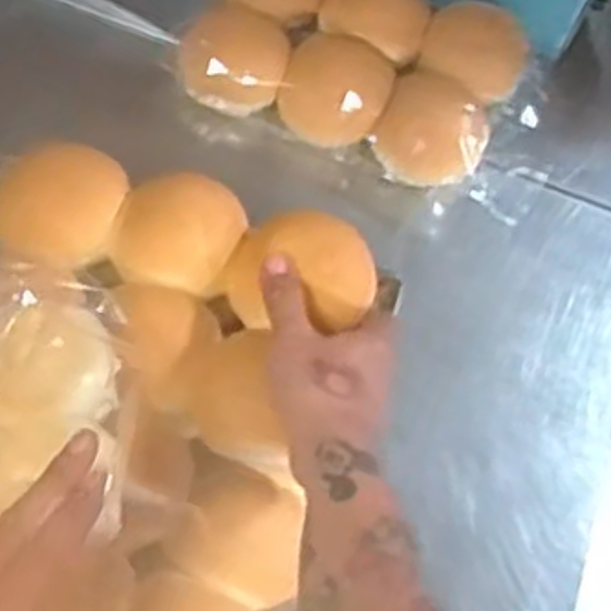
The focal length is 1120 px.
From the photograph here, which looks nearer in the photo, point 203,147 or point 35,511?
point 35,511

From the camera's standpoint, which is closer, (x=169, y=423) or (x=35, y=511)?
(x=35, y=511)

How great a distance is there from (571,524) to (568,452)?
5.3cm

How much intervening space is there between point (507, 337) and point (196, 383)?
1.007 ft

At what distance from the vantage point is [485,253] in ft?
3.058

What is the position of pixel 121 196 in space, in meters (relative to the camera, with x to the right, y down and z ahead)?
(-0.123, -0.073, 0.744)

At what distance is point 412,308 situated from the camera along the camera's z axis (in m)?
0.894

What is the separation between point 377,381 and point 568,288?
33.6 centimetres

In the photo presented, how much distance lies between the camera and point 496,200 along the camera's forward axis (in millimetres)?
914

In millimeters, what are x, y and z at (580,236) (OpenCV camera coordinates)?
(220, -56, 948)

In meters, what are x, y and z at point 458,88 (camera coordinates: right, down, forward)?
(0.125, -0.180, 0.950)

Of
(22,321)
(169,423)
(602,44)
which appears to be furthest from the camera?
(602,44)

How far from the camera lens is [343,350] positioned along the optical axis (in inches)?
25.44

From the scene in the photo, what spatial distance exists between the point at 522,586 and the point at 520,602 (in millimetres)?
12

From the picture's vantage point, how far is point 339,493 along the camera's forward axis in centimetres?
57.4

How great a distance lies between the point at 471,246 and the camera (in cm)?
93.3

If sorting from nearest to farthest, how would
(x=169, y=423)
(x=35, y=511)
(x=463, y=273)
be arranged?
1. (x=35, y=511)
2. (x=169, y=423)
3. (x=463, y=273)

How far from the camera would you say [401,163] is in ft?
2.973

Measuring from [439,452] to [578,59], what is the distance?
1.286ft

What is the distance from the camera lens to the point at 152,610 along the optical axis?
699mm

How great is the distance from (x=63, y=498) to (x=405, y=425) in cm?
40.0

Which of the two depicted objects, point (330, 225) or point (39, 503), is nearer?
point (39, 503)

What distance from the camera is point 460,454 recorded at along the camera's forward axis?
0.854 m
